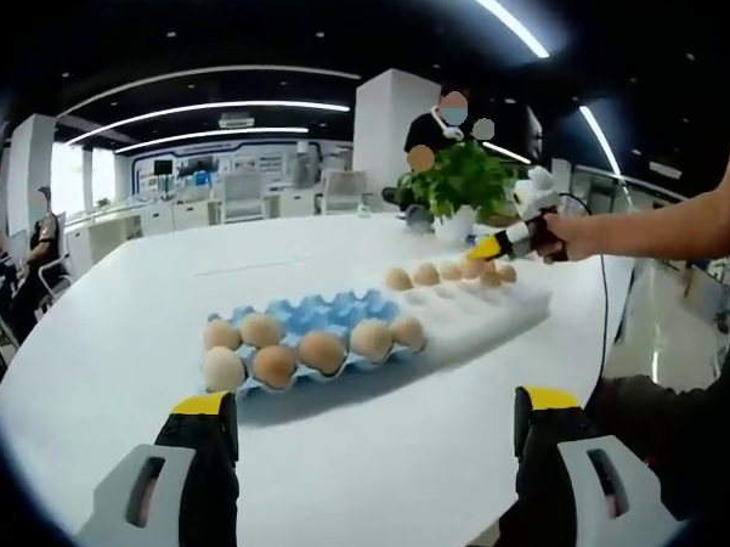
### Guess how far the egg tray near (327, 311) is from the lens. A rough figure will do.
The depth is 12 in.

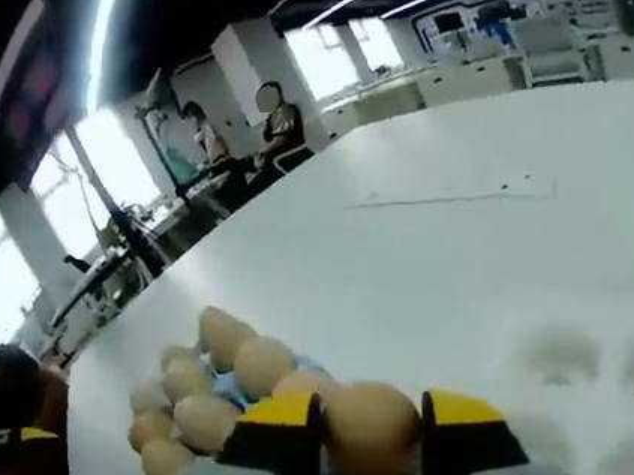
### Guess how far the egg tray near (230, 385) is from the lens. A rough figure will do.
The depth is 8 in.

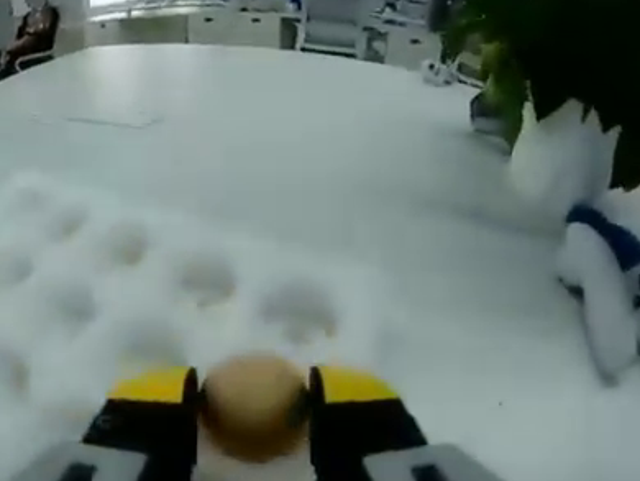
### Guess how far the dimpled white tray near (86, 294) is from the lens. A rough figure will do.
The depth is 6 in.

